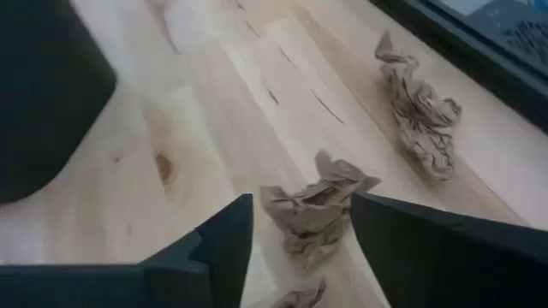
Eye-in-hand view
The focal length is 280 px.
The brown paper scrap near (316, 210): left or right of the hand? Right
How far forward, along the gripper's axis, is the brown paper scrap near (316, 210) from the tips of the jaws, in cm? 3 cm
